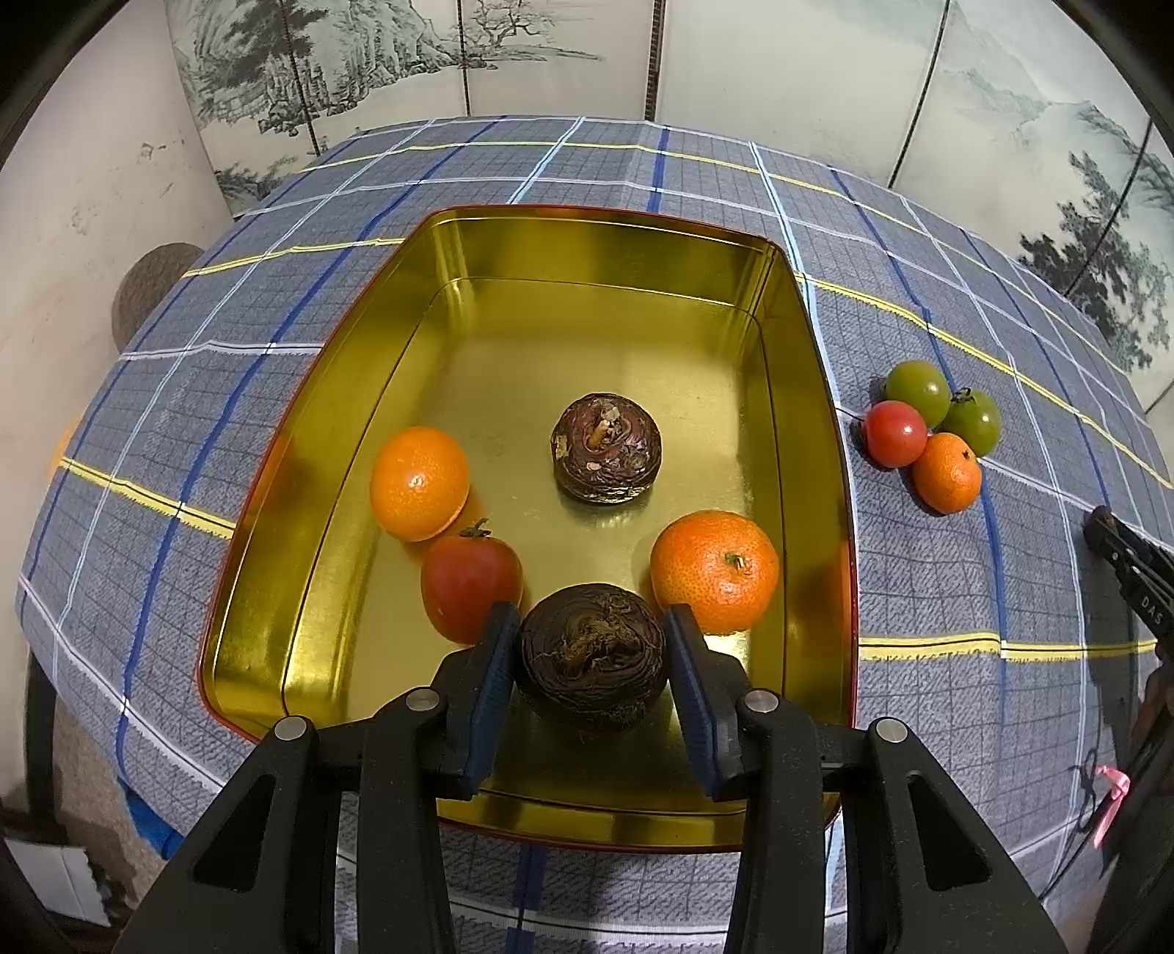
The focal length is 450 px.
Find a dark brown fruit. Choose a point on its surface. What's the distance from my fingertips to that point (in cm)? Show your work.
Where the fingertips would meet: at (586, 613), depth ~ 13.1 cm
Dark brown fruit: at (593, 654), depth ~ 9.5 cm
Ahead = object depth - fingertip depth = 9.5 - 13.1 = -3.6 cm
Right of the fingertips ~ 0.1 cm
Down from the fingertips ~ 0.0 cm
Distance = sqrt(ahead**2 + right**2 + down**2) = sqrt((-3.6)**2 + 0.1**2 + 0.0**2) = 3.6 cm
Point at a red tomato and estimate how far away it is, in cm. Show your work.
Position in the image: (470, 580)
Edges: (420, 590), (524, 590)
Span in pixels = 524 - 420 = 104 px
Real span ~ 3.1 cm
Distance = focal length * real span / span in pixels = 450 * 3.1 / 104 = 13.4 cm
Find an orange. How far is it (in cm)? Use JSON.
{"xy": [714, 571], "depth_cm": 12.2}
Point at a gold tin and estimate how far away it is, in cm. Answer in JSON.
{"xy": [588, 250], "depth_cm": 20.4}
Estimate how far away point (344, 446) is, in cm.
16.2
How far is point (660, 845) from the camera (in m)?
0.07
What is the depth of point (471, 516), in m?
0.16
